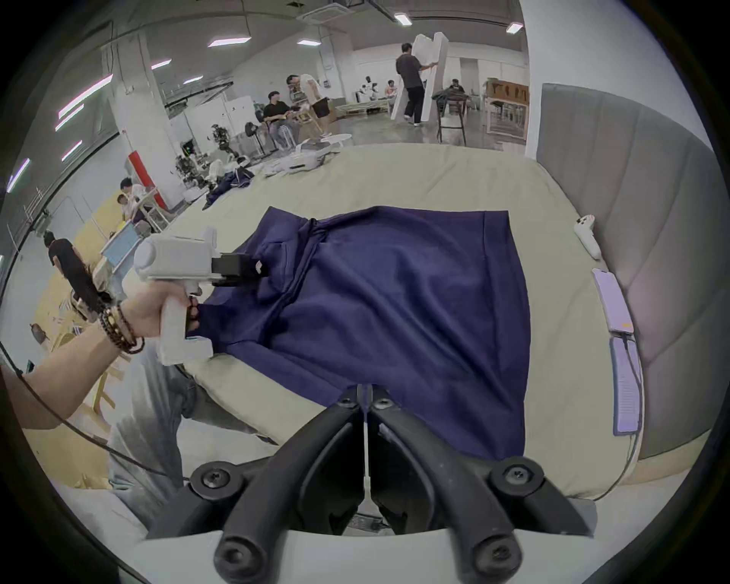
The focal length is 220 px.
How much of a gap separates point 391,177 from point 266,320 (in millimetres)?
529

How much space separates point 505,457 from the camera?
0.513ft

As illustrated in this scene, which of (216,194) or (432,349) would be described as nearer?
(432,349)

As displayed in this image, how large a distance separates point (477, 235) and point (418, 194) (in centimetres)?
20.9

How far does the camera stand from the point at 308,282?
36.5 centimetres

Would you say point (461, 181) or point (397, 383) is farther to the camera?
point (461, 181)

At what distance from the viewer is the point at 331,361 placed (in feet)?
0.891

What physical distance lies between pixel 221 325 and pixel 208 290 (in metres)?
0.159

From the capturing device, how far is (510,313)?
0.861 feet

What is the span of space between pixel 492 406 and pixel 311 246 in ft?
1.284

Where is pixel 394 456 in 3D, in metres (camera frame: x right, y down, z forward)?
(0.011, 0.059, 0.063)

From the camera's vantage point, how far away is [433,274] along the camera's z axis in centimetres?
31.9

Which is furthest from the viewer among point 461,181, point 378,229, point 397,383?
point 461,181

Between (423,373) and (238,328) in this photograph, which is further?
(238,328)

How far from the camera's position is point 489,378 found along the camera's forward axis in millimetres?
217

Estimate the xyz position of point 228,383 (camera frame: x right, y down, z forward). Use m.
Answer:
(-0.209, 0.139, 0.271)

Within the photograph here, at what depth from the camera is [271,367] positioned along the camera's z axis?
0.887ft

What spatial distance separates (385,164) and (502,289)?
60.1cm

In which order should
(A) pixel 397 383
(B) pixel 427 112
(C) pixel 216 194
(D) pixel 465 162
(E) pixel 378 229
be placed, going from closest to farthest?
(A) pixel 397 383
(E) pixel 378 229
(D) pixel 465 162
(C) pixel 216 194
(B) pixel 427 112

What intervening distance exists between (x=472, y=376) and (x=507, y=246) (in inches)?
9.98

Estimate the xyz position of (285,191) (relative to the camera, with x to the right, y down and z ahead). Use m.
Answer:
(-0.274, -0.350, 0.665)

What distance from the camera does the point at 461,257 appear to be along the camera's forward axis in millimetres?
335

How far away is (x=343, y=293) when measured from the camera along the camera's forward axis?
33.5 cm
